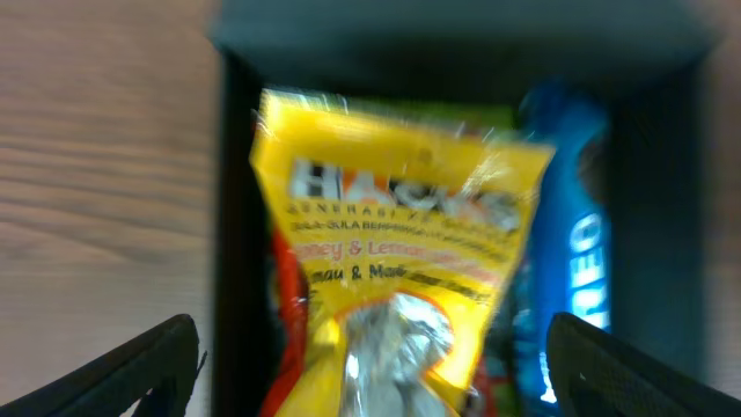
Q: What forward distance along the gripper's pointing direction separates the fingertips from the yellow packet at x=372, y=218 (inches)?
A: 2.4
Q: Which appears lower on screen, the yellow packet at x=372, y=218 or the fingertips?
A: the fingertips
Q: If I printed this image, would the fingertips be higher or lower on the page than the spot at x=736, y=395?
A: higher
